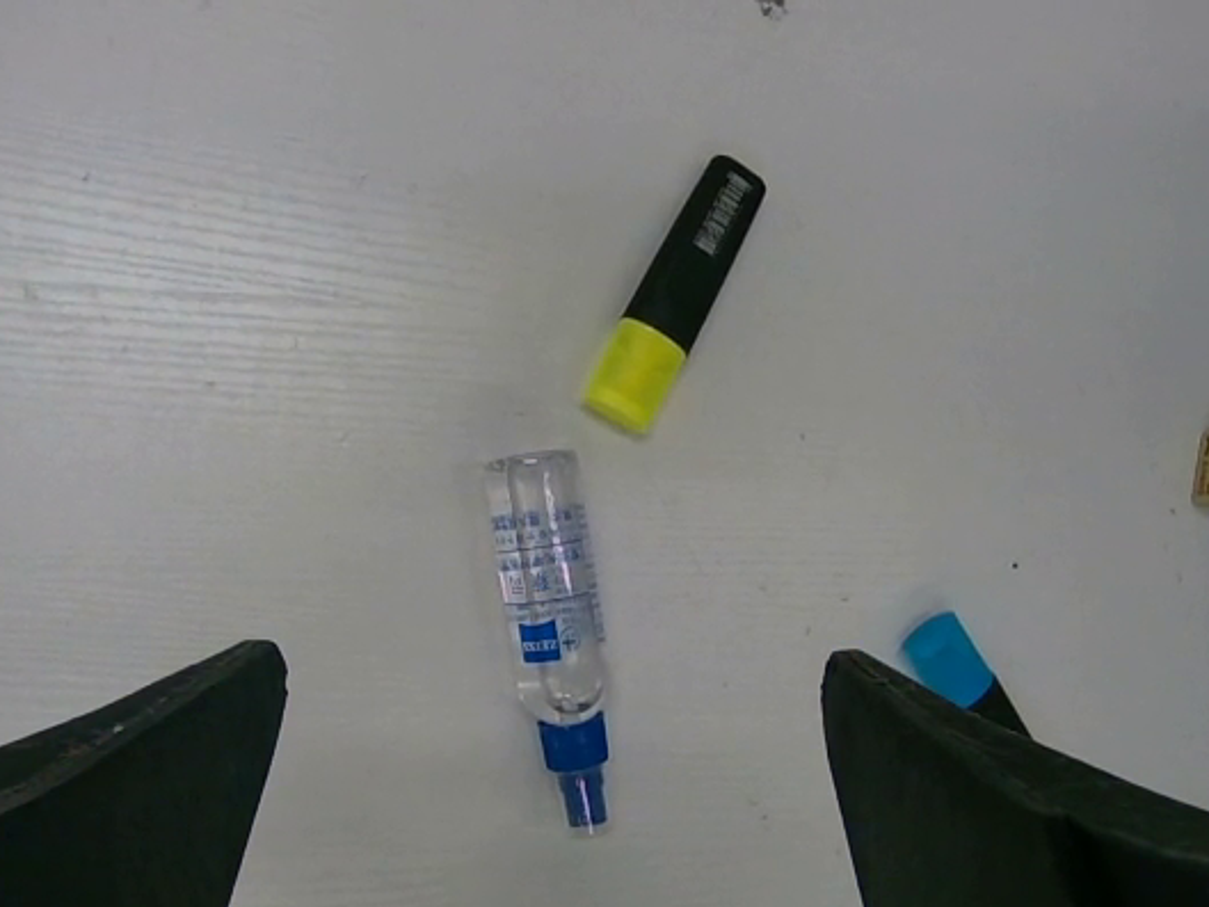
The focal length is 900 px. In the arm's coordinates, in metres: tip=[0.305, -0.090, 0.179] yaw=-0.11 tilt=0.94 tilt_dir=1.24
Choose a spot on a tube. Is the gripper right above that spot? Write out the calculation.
Tube: at (542, 572)
Where the gripper would land: (430, 622)
Gap right in the picture ~ 0.032 m
Gap up in the picture ~ 0.017 m
Picture right, in the arm's axes = (cos(yaw), sin(yaw)) = (cos(-0.11), sin(-0.11)) = (0.994, -0.110)
Picture up, in the arm's axes = (-sin(yaw), cos(yaw)) = (0.110, 0.994)
Move = gap right * picture right + gap up * picture up = 0.032 * (0.994, -0.110) + 0.017 * (0.110, 0.994) = (0.034, 0.013) m
New position = tip + move = (0.305, -0.090) + (0.034, 0.013) = (0.339, -0.077) m
Length of the move = sqrt(0.034**2 + 0.013**2) = 0.036 m
Lined up (within 0.02 m)? 0.036 >= 0.02, so no
